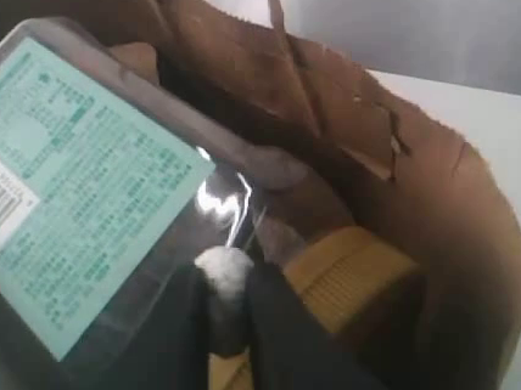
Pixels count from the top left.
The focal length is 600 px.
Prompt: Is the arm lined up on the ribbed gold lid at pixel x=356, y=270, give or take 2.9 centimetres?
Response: Nope.

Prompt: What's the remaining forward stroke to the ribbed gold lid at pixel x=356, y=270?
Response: 3.6 centimetres.

